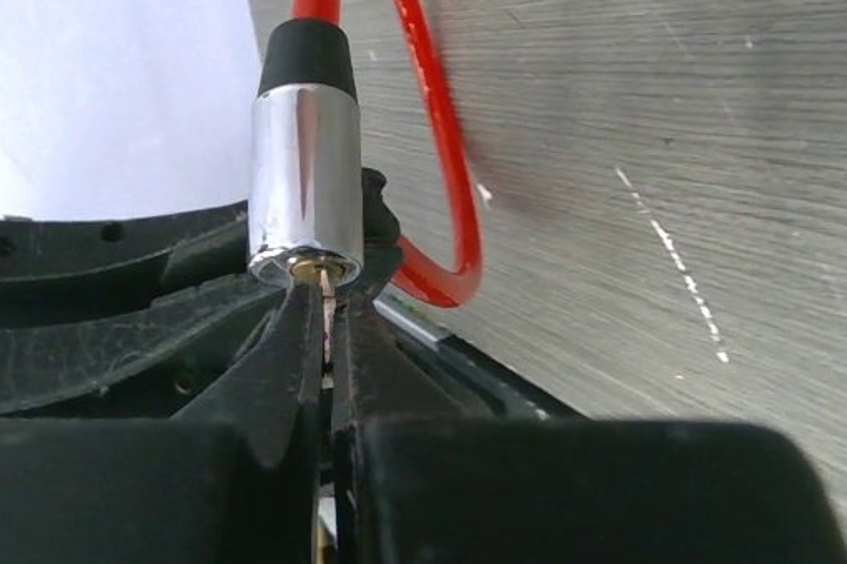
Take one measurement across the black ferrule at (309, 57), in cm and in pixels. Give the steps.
Real size: about 2.0 cm
Edge pixels: (265, 55), (350, 59)
Size in pixels = sqrt((350 - 265)^2 + (59 - 55)^2) = 85 px
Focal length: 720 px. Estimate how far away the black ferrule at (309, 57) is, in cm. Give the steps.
Depth = focal length * real size / size in pixels = 720 * 2.0 / 85 = 16.9 cm
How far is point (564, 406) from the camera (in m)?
0.36
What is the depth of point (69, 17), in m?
0.63
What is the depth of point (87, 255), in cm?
20.8
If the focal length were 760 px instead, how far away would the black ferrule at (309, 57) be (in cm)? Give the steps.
Depth = focal length * real size / size in pixels = 760 * 2.0 / 85 = 17.9 cm
